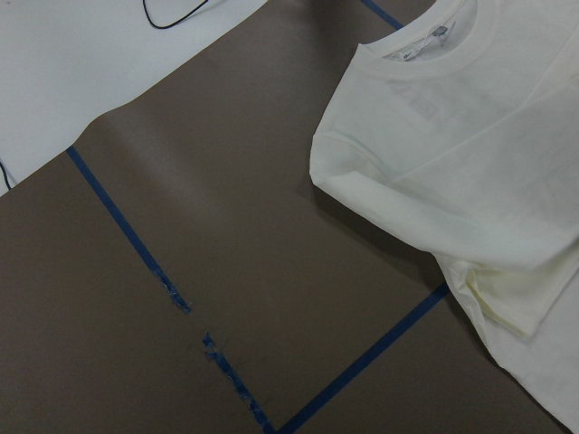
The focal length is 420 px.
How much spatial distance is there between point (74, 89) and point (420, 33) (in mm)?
525

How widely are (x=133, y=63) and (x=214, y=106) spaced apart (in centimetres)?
26.4

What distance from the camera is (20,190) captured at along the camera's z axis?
0.489 meters

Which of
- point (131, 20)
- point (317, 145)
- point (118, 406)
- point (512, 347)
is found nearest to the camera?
point (512, 347)

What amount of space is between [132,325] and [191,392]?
9.0cm

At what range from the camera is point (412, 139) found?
45.3cm

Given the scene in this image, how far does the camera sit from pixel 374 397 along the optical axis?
37.5 centimetres

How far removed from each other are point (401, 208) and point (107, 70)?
0.528m

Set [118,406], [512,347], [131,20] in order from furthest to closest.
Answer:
[131,20] → [118,406] → [512,347]

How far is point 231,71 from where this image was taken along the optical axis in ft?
1.679

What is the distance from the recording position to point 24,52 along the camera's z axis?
0.707 m

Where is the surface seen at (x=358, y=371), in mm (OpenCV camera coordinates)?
(62, 138, 383)

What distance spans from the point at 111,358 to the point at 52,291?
10.2cm

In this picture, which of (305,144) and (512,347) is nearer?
(512,347)

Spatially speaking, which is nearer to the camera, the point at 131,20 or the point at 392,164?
the point at 392,164

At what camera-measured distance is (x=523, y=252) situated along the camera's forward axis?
397 millimetres

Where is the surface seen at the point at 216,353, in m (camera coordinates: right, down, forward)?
(-0.070, 0.129, 0.403)

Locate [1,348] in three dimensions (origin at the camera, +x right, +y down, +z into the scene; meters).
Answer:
(-0.296, 0.132, 0.428)

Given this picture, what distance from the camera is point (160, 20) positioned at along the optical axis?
2.291 feet

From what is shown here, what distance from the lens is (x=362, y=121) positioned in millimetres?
467

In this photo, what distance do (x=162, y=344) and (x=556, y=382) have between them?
359mm

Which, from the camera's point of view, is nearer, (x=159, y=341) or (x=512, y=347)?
(x=512, y=347)

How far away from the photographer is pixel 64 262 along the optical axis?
453 mm
